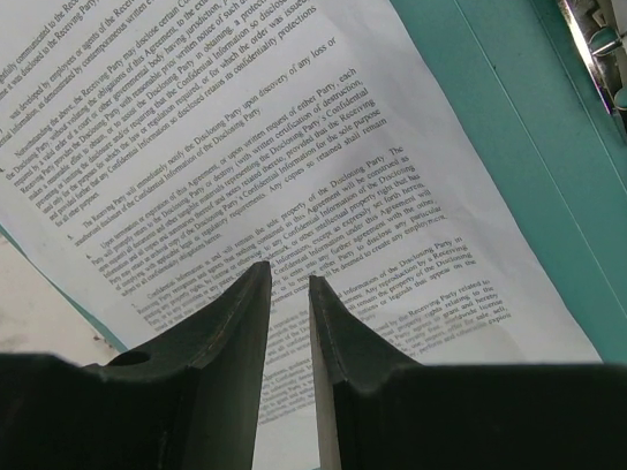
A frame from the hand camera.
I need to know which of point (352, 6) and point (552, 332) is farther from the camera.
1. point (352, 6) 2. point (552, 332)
2. point (552, 332)
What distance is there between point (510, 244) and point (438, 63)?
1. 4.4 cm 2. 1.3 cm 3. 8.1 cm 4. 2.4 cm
3. 8.1 cm
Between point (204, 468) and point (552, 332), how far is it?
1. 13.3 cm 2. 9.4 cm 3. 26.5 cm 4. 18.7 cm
4. 18.7 cm
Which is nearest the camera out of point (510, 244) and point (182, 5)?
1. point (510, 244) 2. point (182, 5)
2. point (182, 5)
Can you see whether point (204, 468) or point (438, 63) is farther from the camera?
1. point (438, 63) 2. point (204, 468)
1. point (438, 63)
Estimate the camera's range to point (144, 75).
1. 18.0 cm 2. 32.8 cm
1. 18.0 cm
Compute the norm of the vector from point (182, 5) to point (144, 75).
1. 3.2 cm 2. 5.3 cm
1. 3.2 cm
